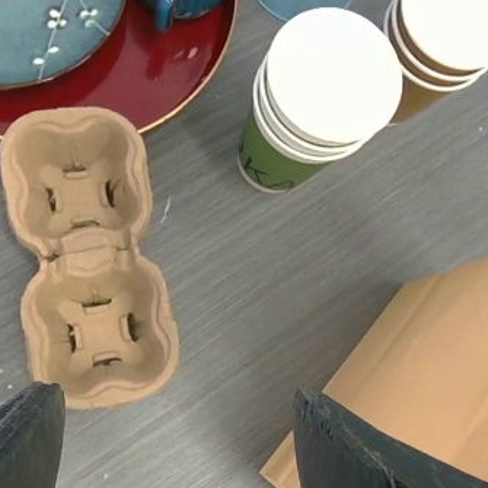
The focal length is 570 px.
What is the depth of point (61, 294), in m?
0.421
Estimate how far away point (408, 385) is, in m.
0.343
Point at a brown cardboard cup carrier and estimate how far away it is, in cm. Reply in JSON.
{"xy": [95, 308], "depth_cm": 43.3}
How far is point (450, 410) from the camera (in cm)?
28.6
